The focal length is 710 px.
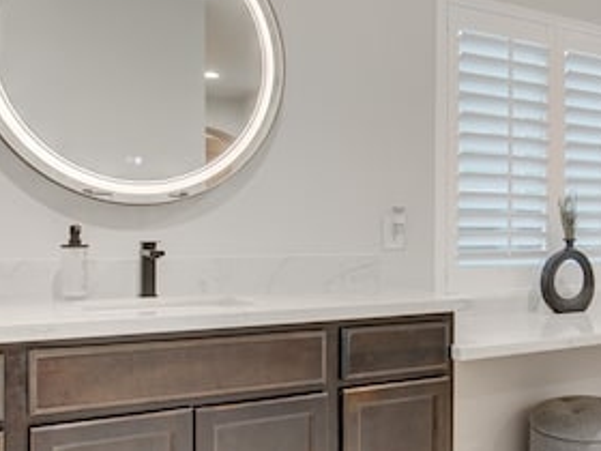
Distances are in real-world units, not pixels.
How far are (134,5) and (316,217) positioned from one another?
93cm

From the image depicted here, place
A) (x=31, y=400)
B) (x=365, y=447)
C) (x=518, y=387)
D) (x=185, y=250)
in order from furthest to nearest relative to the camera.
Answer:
(x=518, y=387) → (x=185, y=250) → (x=365, y=447) → (x=31, y=400)

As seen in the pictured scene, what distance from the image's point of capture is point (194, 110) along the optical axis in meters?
2.48

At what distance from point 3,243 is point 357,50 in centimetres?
140

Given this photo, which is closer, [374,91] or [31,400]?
[31,400]

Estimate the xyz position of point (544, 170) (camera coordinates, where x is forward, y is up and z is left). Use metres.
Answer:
(3.10, 0.25, -1.10)

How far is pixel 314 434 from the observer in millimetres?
2013

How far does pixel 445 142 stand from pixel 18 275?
5.37 feet

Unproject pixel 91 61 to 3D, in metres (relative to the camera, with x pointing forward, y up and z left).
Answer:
(2.37, 0.51, 0.64)

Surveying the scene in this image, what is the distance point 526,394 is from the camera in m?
3.07

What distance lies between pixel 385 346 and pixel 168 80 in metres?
1.14

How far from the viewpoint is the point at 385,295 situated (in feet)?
7.75

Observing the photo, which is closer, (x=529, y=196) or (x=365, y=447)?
(x=365, y=447)

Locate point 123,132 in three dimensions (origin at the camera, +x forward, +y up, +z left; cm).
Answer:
(240, 30, 55)

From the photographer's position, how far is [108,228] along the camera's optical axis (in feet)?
7.82

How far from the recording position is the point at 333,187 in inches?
106

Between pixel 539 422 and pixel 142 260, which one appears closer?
pixel 142 260

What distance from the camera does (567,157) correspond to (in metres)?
3.16

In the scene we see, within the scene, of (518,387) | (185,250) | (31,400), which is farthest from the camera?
(518,387)

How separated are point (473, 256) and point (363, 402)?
1.10 meters

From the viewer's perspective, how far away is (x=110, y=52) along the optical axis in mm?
2397

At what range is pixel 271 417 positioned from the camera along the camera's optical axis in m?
1.96

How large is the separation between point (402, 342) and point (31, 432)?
1004 mm
